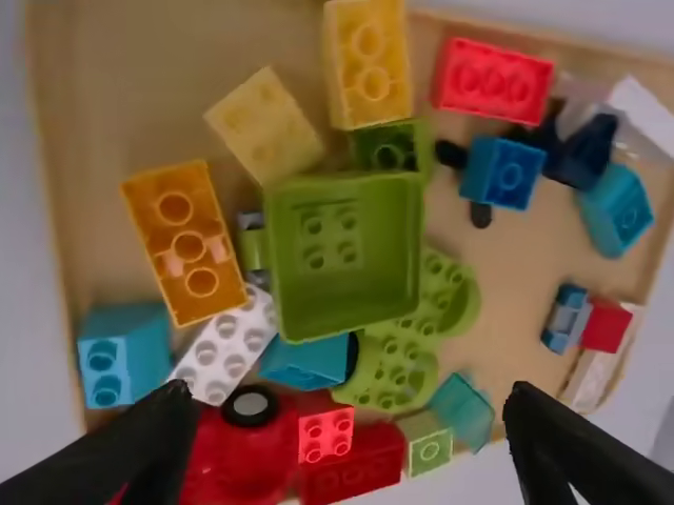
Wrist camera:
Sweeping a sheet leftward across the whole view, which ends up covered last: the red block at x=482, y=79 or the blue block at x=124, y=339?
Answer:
the blue block
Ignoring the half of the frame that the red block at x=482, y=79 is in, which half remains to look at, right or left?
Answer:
left
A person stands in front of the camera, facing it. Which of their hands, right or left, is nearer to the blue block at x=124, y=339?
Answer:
right
